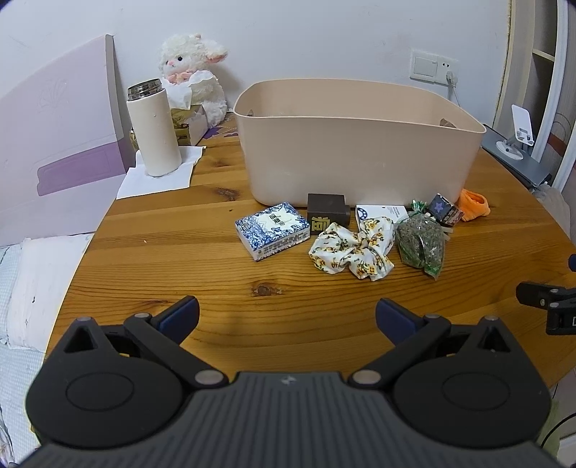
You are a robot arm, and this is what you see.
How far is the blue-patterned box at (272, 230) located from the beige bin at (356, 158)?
Approx. 11.3 centimeters.
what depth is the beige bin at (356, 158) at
Approx. 26.4 centimeters.
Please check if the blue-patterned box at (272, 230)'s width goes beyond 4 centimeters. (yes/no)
Yes.
